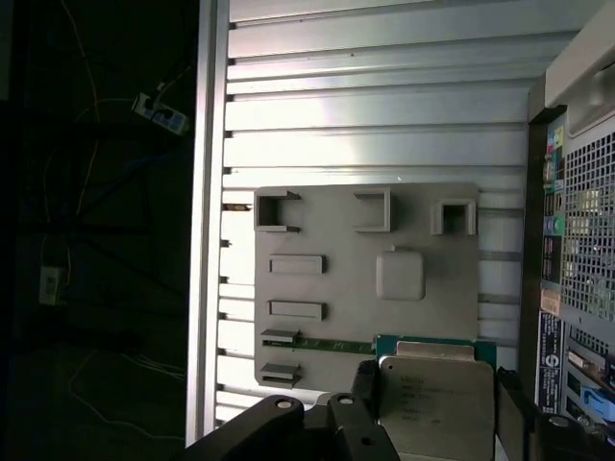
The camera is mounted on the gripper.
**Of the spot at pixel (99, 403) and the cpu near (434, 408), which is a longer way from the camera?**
It would be the spot at pixel (99, 403).

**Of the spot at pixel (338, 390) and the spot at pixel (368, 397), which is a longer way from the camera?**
It would be the spot at pixel (338, 390).

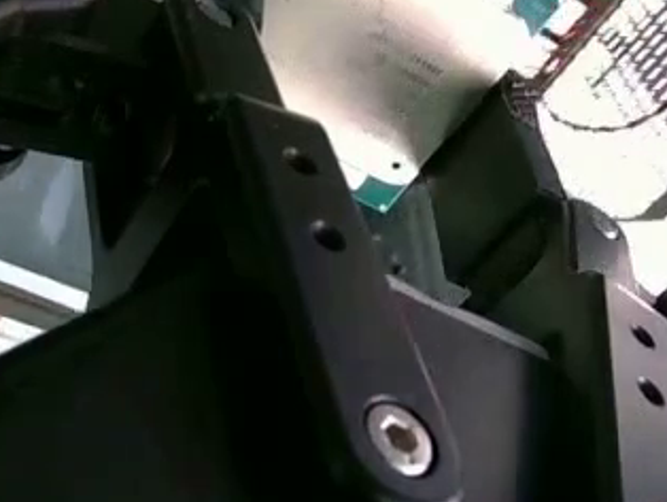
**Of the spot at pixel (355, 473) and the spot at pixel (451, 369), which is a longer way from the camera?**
It would be the spot at pixel (451, 369).

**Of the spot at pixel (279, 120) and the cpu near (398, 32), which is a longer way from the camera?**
It would be the cpu near (398, 32).

